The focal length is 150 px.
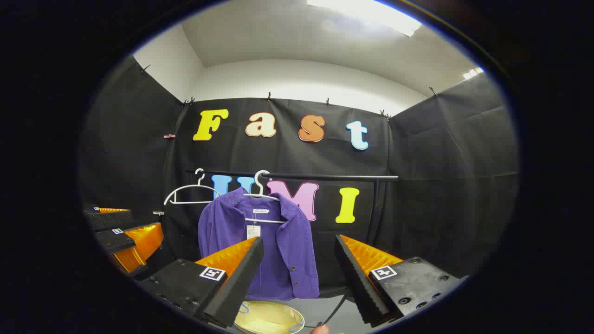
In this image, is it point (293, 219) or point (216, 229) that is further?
point (293, 219)

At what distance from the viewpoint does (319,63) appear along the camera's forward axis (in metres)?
1.437

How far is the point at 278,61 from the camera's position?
4.569 feet

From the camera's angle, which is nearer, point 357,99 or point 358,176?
point 358,176

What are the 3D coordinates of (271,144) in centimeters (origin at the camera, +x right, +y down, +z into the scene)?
(-19.1, -21.9, 104.1)

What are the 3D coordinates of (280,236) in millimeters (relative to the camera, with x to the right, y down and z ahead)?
(-62, 263, 475)

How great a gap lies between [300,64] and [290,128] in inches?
47.03

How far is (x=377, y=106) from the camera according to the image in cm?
130.9

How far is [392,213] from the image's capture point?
0.936 meters

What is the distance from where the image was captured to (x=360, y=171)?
3.473ft

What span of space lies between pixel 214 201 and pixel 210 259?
395mm

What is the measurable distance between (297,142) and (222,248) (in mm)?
889

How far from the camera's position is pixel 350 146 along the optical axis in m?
1.084

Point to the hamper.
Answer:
(269,318)

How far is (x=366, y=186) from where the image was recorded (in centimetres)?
104.3

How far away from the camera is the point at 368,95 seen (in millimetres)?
1346

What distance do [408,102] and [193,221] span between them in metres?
2.899
